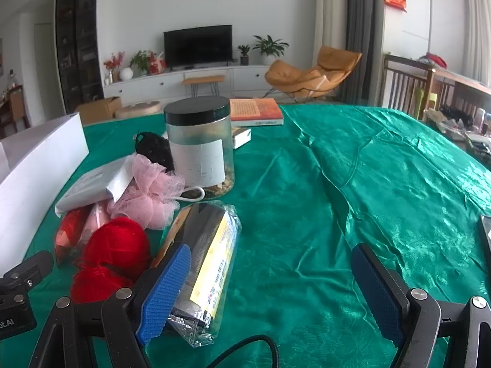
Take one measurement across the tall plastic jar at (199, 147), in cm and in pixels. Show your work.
Actual size ≈ 7.3 cm
Edge pixels: (170, 149), (232, 145)
Apparent size = √((232 − 170)² + (149 − 145)²) = 62 px
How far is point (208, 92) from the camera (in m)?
2.68
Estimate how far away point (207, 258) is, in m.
0.16
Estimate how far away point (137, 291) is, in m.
0.07
